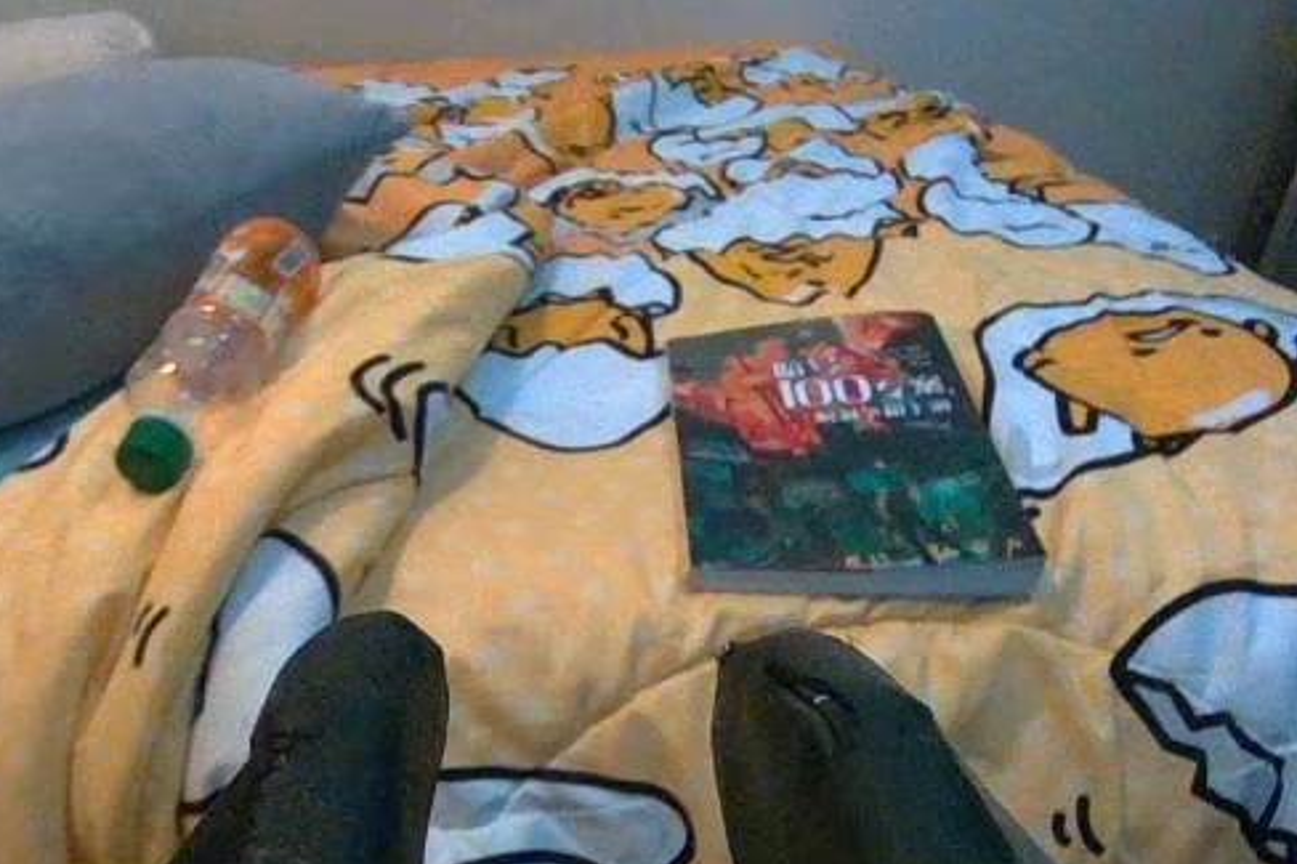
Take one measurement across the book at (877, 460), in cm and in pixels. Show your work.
Physical size: about 14.2 cm
Edge pixels: (684, 472), (997, 453)
Size in pixels = sqrt((997 - 684)^2 + (472 - 453)^2) = 314 px
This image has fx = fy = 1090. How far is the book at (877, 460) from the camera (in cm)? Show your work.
Depth = focal length * physical size / size in pixels = 1090 * 14.2 / 314 = 49.3 cm
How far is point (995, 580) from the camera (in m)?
0.45
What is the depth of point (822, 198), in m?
0.85
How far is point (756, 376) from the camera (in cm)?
57.8
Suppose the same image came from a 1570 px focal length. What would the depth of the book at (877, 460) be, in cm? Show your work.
Depth = focal length * physical size / size in pixels = 1570 * 14.2 / 314 = 71.0 cm
